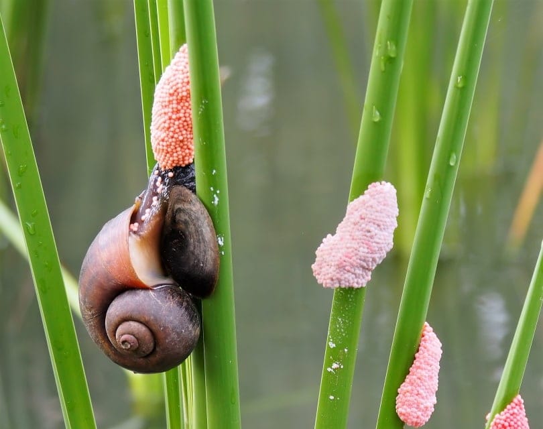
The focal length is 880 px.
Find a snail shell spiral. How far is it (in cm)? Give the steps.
Pixel: (145, 281)
Edge pixels: (125, 367), (178, 185)
Size in pixels = √((178 − 125)² + (367 − 185)²) = 190 px
Real size ≈ 5.2 cm
Distance from the camera = focal length × real size ÷ size in pixels = 880 × 5.2 ÷ 190 = 24.1 cm
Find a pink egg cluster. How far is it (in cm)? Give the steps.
Pixel: (173, 115)
Edge pixels: (171, 167), (183, 45)
Size in pixels = √((183 − 171)² + (167 − 45)²) = 123 px
Real size ≈ 3.3 cm
Distance from the camera = focal length × real size ÷ size in pixels = 880 × 3.3 ÷ 123 = 23.6 cm
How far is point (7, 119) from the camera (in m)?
0.226
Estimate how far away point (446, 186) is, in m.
0.225
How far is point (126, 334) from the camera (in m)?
0.236
